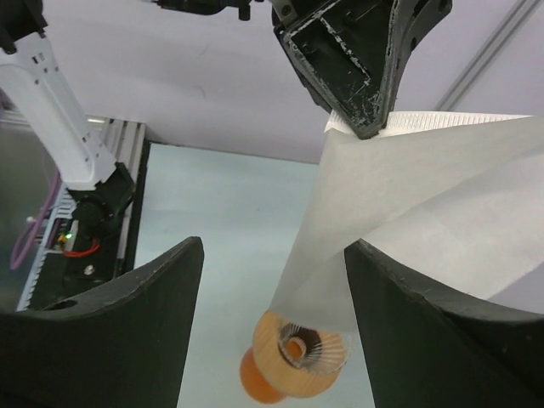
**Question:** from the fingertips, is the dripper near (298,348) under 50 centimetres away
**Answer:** yes

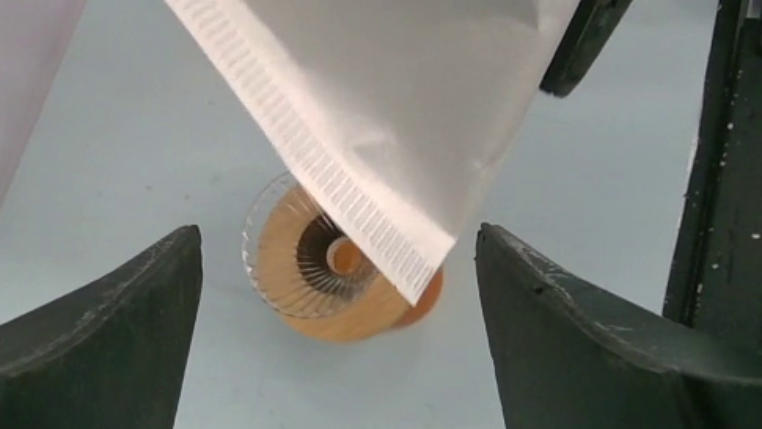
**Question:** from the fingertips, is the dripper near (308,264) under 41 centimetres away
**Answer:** yes

